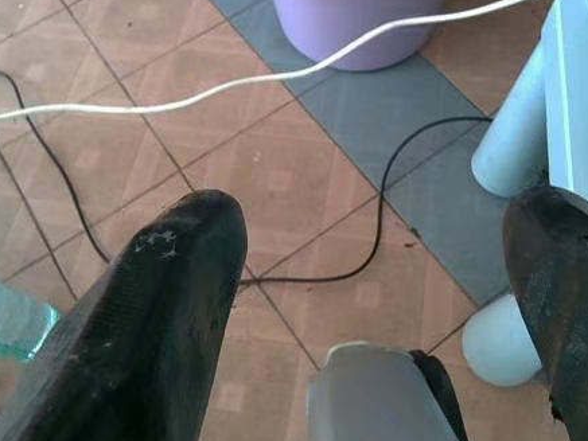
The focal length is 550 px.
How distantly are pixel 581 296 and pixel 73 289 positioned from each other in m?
0.74

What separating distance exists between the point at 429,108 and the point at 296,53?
22.7 centimetres

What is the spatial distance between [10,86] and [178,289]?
951mm

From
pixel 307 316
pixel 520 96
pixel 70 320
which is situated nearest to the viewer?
pixel 70 320

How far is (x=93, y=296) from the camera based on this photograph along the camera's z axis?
0.07 meters

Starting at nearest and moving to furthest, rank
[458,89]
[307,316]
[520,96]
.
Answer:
1. [520,96]
2. [307,316]
3. [458,89]

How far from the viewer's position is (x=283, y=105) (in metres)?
0.81

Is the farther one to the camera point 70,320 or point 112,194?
point 112,194

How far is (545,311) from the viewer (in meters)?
0.08

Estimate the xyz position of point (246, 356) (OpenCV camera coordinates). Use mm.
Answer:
(-55, 162, 670)

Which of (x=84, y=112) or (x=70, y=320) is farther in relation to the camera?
(x=84, y=112)

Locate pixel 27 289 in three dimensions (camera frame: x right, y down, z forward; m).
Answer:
(-0.343, 0.088, 0.742)

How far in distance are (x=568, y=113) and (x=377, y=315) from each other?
1.161ft

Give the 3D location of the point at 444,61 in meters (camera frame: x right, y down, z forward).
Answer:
(0.229, -0.243, 0.804)

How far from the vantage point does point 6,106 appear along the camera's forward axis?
870 mm

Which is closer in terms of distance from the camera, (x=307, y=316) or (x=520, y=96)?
(x=520, y=96)

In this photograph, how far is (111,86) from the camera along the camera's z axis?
86.3 centimetres

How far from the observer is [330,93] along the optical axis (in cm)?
80.7

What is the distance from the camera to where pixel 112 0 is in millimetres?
932

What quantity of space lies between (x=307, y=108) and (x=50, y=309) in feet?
1.41

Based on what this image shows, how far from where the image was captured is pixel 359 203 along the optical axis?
2.407 feet

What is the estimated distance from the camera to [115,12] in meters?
0.92

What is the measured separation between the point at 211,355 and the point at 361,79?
770mm
